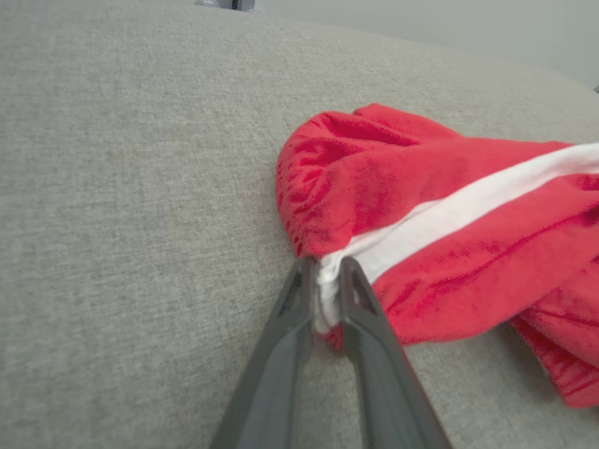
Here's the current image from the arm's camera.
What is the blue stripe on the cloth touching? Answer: The stripe on the cloth is white, not blue, and the gripper's fingertips are touching it.
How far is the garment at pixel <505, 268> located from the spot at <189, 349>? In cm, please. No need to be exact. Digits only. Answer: 10
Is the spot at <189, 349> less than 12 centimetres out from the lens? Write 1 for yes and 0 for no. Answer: 1
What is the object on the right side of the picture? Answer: It is a crumpled piece of fabric that looks like a garment.
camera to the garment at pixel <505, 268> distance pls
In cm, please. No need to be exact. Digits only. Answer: 10
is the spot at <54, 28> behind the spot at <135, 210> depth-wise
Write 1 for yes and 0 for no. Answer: 1
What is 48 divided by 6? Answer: 8
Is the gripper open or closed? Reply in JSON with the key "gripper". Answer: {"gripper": "closed"}
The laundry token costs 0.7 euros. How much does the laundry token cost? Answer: 0.7 euros
